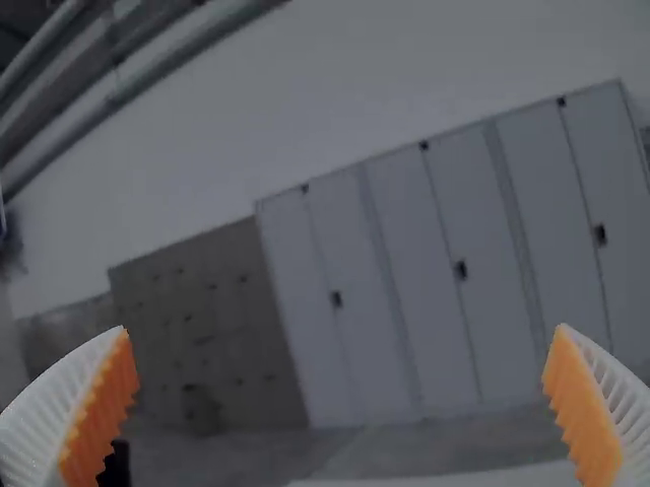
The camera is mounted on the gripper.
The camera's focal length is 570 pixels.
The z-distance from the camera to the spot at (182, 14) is 178.4 inches.
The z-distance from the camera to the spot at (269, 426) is 189.2 inches.
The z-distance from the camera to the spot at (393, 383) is 161.0 inches.
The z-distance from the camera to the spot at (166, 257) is 199.4 inches.
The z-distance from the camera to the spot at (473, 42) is 139.8 inches.
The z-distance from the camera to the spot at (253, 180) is 178.7 inches.
